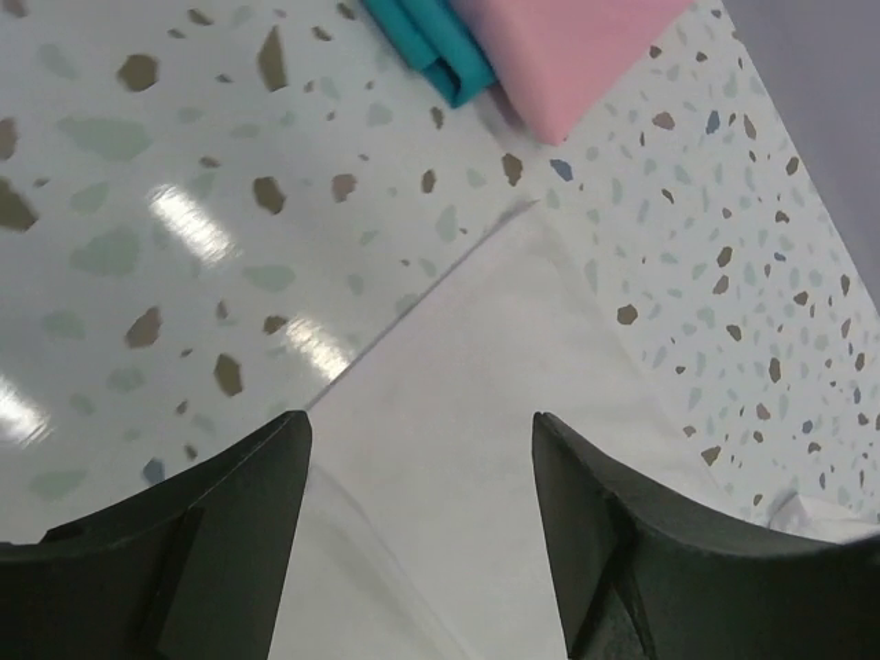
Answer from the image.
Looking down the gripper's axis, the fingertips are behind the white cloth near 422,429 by 8.3 cm.
